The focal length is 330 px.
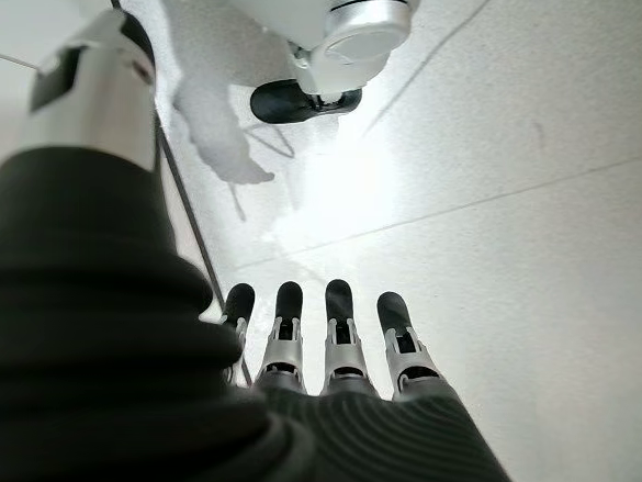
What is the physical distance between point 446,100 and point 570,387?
532 millimetres

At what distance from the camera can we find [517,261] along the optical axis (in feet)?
1.782

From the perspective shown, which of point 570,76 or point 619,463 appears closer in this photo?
point 570,76

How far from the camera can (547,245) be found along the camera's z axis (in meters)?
0.537

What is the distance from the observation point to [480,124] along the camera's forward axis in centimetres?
50.0

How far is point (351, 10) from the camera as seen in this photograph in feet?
0.680

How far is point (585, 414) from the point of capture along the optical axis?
60.1 cm

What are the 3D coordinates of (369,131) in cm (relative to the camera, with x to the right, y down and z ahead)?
(7.2, -16.5, 50.3)

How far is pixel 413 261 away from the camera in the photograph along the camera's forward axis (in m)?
0.544

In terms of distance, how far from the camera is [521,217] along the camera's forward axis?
52.8 cm

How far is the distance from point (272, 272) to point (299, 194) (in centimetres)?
13.7

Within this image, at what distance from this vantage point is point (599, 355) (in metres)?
0.576

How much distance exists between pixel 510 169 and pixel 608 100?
15.4 centimetres

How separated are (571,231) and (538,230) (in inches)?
1.93

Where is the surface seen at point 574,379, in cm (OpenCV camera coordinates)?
(43.7, 24.0, 58.6)

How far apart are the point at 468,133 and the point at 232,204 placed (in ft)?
1.225

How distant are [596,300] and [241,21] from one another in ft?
2.296

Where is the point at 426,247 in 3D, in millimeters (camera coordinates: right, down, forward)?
(169, 11, 539)

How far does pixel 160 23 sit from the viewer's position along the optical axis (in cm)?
47.1
